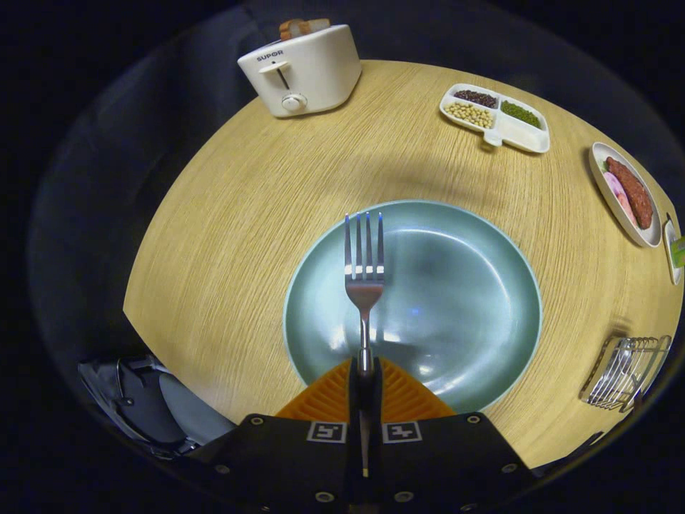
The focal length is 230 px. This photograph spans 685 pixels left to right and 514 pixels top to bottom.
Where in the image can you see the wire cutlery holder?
(624, 373)

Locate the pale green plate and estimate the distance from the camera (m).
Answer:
(475,300), 0.173 m

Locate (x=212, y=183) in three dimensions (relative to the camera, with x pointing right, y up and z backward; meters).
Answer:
(-0.203, 0.130, -0.306)

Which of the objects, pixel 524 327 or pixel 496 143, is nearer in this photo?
pixel 524 327

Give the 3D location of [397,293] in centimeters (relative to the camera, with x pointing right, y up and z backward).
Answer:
(4.7, -3.5, -19.2)

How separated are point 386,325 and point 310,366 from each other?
0.077m

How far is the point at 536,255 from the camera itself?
0.570 ft

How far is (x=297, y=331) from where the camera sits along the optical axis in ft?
0.611

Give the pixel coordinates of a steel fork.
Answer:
[364,275]

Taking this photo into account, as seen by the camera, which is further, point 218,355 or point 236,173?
point 236,173

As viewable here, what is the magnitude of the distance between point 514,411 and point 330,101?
1.625ft

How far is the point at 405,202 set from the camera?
0.591ft

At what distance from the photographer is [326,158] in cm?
26.5

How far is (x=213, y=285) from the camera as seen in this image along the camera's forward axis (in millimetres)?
251

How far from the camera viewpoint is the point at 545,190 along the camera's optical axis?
0.187 meters

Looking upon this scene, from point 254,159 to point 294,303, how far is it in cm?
25.2

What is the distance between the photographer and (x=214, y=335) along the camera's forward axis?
0.766 ft

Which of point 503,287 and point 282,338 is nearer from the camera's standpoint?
point 503,287

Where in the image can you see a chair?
[147,407]

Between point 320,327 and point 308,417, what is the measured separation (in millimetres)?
121

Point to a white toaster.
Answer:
(301, 71)

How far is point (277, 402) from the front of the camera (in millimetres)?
197
